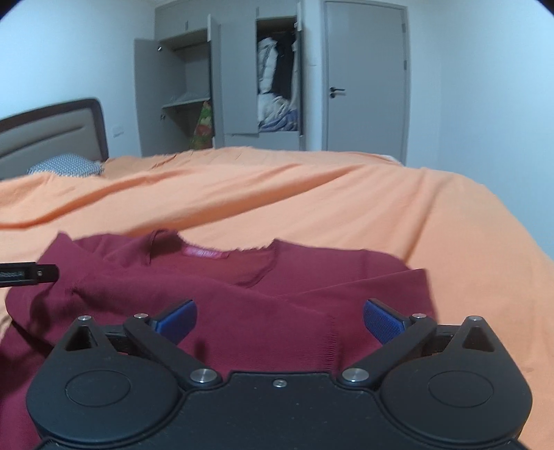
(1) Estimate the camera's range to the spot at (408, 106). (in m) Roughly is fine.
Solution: Around 1.98 meters
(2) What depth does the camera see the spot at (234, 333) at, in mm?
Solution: Around 166 millimeters
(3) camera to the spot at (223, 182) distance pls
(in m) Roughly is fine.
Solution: Around 0.50 meters
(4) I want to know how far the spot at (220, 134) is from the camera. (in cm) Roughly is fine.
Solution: Around 227 centimeters
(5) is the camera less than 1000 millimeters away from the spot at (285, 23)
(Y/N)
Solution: N
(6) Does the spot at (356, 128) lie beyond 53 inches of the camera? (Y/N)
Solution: Y
